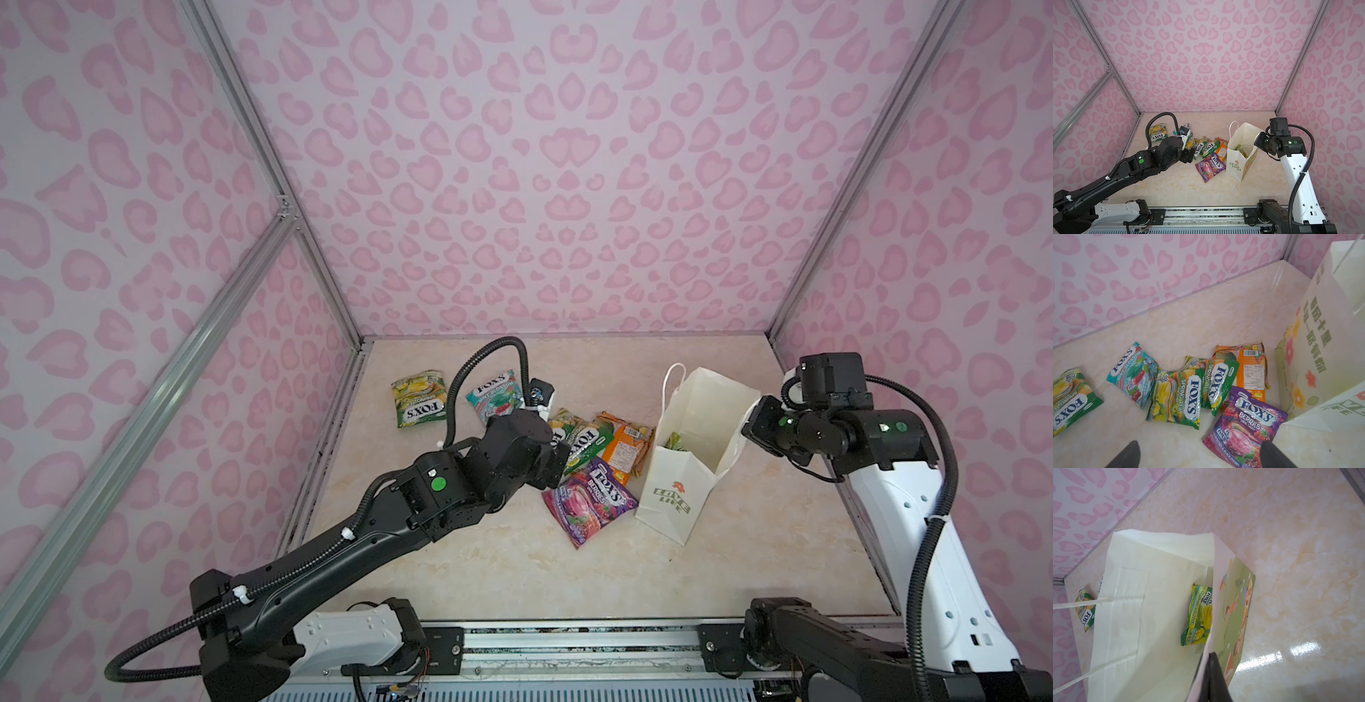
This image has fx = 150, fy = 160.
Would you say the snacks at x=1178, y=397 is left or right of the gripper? left
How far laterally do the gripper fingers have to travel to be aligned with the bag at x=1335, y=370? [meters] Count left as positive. -0.182
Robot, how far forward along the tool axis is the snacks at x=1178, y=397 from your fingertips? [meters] 0.224
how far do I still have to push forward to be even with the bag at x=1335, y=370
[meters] 0.106
